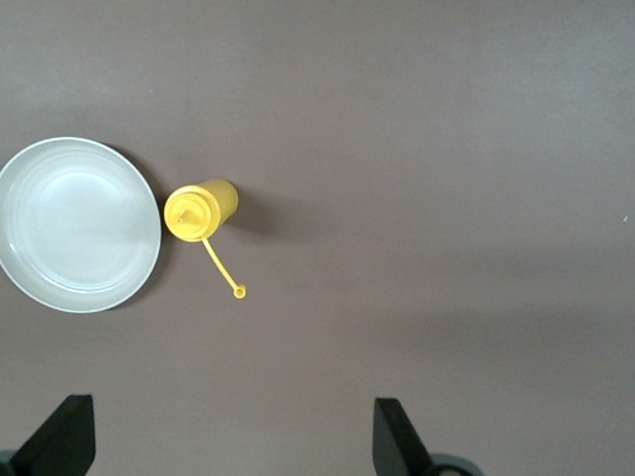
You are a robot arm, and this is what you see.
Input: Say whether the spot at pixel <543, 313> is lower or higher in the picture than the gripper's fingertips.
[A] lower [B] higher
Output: [B]
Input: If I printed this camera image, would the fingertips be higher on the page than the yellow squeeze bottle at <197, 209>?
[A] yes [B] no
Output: [B]
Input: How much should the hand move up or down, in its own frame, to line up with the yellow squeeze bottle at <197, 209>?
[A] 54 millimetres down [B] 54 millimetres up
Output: [B]
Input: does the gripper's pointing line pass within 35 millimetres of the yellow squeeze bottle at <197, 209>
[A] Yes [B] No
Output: [B]
